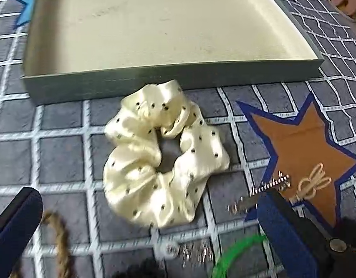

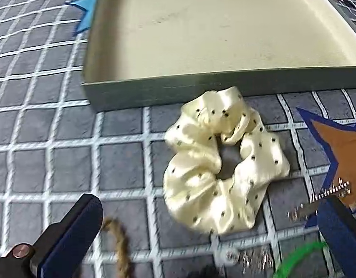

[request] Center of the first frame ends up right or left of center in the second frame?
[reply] Right
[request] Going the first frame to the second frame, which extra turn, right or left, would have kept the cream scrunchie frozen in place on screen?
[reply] Right
